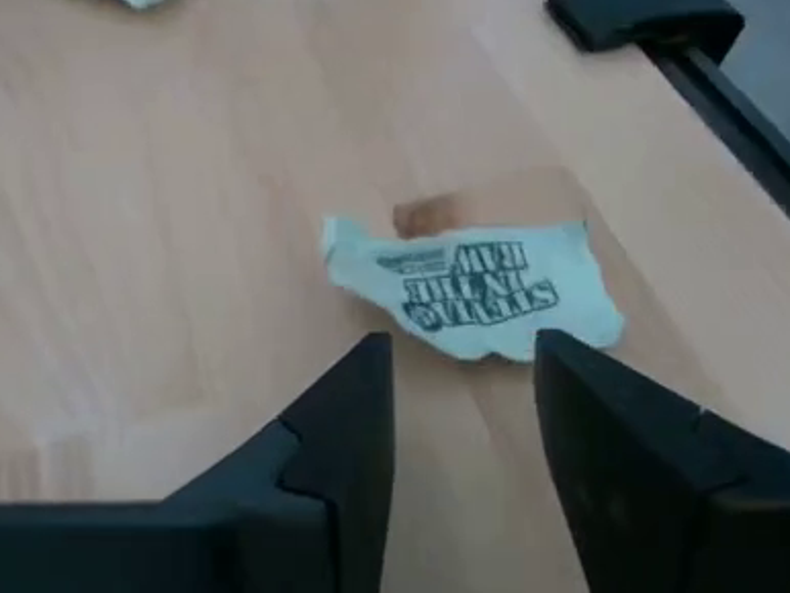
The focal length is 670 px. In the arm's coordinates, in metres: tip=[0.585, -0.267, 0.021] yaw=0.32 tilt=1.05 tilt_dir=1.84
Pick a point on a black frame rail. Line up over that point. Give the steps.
Black frame rail: pixel (700, 66)
Where the gripper would land: (447, 388)
Error right in the picture ≈ 0.072 m
Error up in the picture ≈ 0.094 m
Picture right, in the arm's axes = (cos(yaw), sin(yaw)) = (cos(0.32), sin(0.32)) = (0.949, 0.315)
Picture up, in the arm's axes = (-sin(yaw), cos(yaw)) = (-0.315, 0.949)
Move = error right × picture right + error up × picture up = 0.072 × (0.949, 0.315) + 0.094 × (-0.315, 0.949) = (0.039, 0.112) m
Target = tip + move = (0.585, -0.267) + (0.039, 0.112) = (0.624, -0.155) m
Distance to move = √(0.039² + 0.112²) = 0.119 m
Lined up before the move (within 0.02 m)? 0.119 ≥ 0.02, so no
